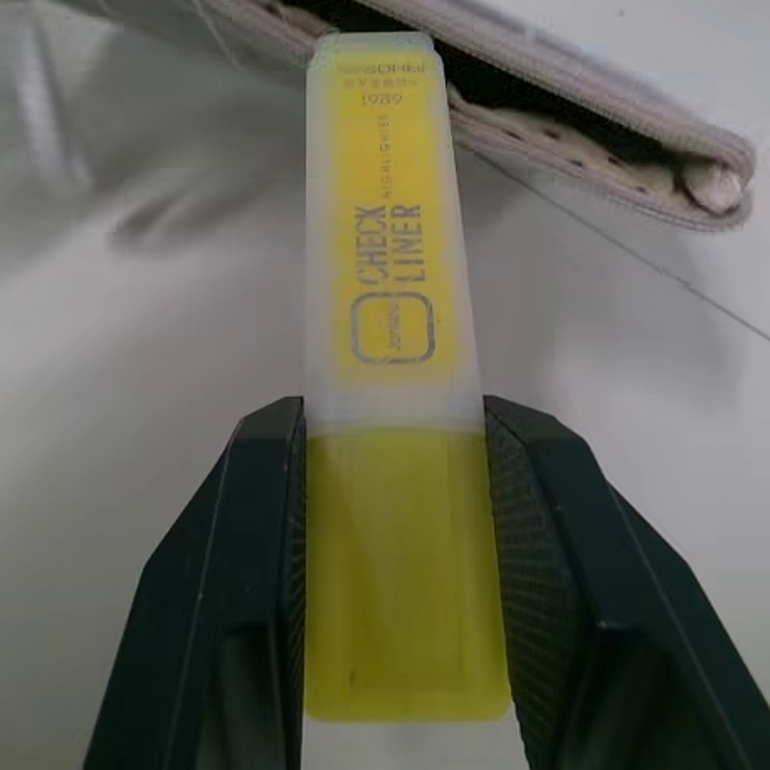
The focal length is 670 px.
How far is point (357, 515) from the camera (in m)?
0.083
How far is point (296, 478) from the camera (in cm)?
7.6
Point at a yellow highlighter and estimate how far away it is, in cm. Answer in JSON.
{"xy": [404, 622], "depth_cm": 8.0}
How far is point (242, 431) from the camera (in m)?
0.081
